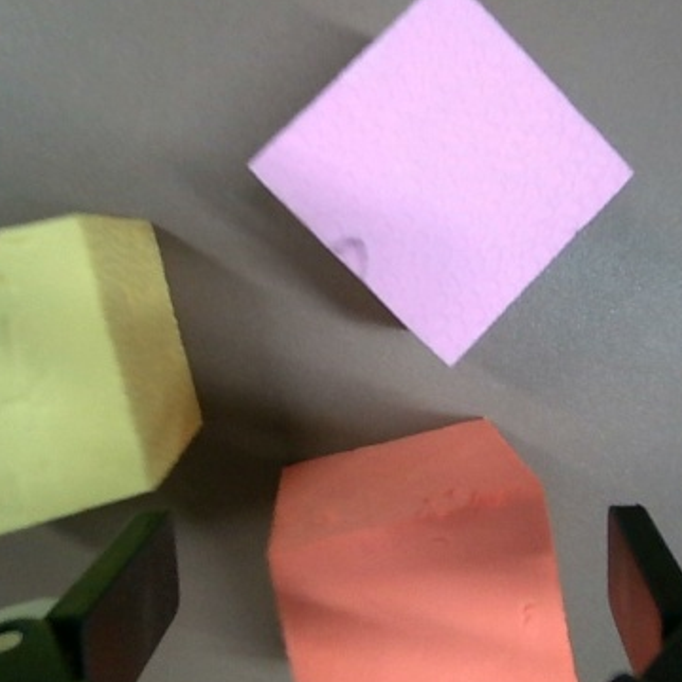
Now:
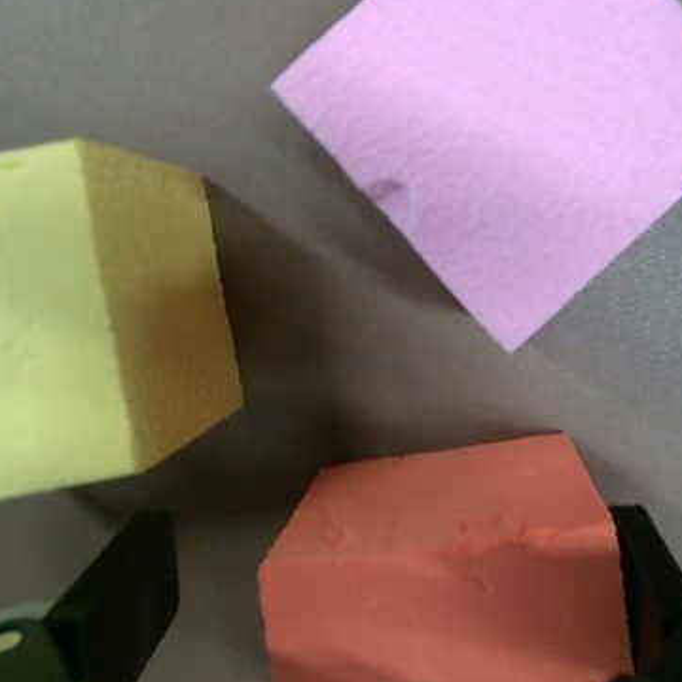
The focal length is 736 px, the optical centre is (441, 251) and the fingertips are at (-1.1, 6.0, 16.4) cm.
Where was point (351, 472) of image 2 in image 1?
[311, 468]
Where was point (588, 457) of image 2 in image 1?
[507, 437]
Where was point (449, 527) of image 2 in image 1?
[414, 502]
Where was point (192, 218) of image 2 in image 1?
[150, 263]
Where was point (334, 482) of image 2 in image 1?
[299, 477]
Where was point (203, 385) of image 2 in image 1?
[177, 409]
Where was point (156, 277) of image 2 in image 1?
[137, 322]
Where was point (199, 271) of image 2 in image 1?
[161, 310]
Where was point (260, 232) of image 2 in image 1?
[205, 268]
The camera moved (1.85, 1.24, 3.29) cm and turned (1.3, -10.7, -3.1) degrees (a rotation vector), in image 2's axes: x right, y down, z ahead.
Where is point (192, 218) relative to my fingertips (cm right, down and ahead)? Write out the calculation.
In image 1: (150, 263)
Lens distortion: small
Corrected for the turn = (150, 263) rotated by (-1.3, 10.7, 3.1) degrees = (299, 267)
Disparity in x = 299 − 192 = 107 px
Pixels from centre = 299 − 441 = -142 px
Depth = (focal length × move right − pixels from centre × move ahead) ÷ disparity = (736 × 1.85 − (-142) × 3.29) ÷ 107 = (1361.6 − (-467.18)) ÷ 107 = 1828.78 ÷ 107 = 17.1 cm
Right of the camera = (x − centre x) × depth ÷ focal length = (192 − 441) × 17.1 ÷ 736 = -5.8 cm
Down from the camera = (y − centre y) × depth ÷ focal length = (218 − 251) × 17.1 ÷ 736 = -0.8 cm
Offset = (right, down, depth) − fingertips = (-5.8, -0.8, 17.1) − (-1.1, 6.0, 16.4) = (-4.7, -6.8, 0.7) cm
Would the fingertips close on that exact spot? no
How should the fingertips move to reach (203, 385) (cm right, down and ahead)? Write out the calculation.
In image 1: (177, 409)
Lens distortion: small
Corrected for the turn = (177, 409) rotated by (-1.3, 10.7, 3.1) degrees = (315, 408)
Disparity in x = 315 − 203 = 112 px
Pixels from centre = 315 − 441 = -126 px
Depth = (focal length × move right − pixels from centre × move ahead) ÷ disparity = (736 × 1.85 − (-126) × 3.29) ÷ 112 = (1361.6 − (-414.54)) ÷ 112 = 1776.14 ÷ 112 = 15.9 cm
Right of the camera = (x − centre x) × depth ÷ focal length = (203 − 441) × 15.9 ÷ 736 = -5.1 cm
Down from the camera = (y − centre y) × depth ÷ focal length = (385 − 251) × 15.9 ÷ 736 = 2.9 cm
Offset = (right, down, depth) − fingertips = (-5.1, 2.9, 15.9) − (-1.1, 6.0, 16.4) = (-4.0, -3.1, -0.5) cm
Would the fingertips close on that exact spot? no
